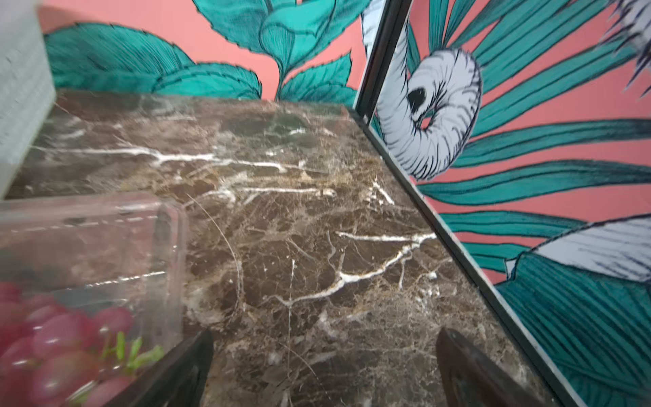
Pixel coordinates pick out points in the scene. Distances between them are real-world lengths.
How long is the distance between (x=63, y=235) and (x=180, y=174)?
0.325ft

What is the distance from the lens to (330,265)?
0.210 metres

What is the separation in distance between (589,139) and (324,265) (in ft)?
0.880

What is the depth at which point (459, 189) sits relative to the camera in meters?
0.328

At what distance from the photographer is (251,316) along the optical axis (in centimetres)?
16.9

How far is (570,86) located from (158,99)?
482 mm

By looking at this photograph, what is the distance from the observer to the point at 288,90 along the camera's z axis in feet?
1.402

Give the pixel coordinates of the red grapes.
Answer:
[53, 334]

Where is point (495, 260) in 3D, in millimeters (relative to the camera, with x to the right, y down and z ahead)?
(223, 62, 293)

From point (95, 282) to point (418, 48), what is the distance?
0.458m

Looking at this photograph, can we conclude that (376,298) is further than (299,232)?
No

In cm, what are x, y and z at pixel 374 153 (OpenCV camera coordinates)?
(8.3, -8.2, 36.0)

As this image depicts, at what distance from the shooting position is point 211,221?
21.4 cm

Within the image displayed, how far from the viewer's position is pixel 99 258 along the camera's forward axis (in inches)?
6.81

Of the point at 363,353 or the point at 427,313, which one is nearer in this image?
the point at 363,353

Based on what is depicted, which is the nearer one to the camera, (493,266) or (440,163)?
(493,266)

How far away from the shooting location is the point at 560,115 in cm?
22.4

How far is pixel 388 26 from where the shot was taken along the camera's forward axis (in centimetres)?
37.4
